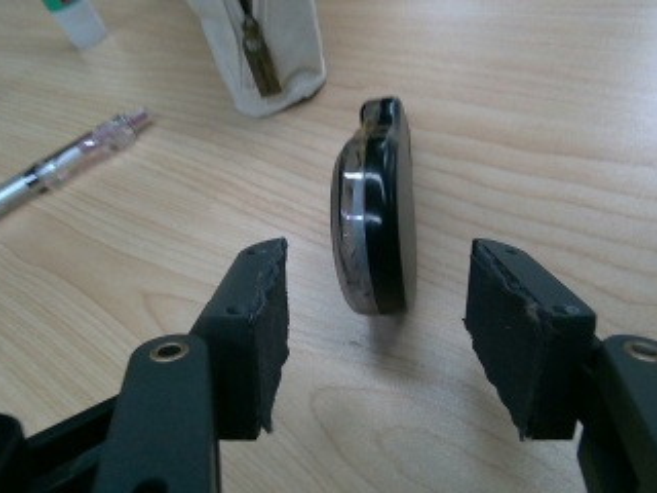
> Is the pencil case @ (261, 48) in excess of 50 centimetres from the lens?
no
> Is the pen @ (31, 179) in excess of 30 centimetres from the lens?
no
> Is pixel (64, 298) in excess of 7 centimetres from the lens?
yes
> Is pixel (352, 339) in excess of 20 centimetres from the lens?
no
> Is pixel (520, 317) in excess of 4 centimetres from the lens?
yes
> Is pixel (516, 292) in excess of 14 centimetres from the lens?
no
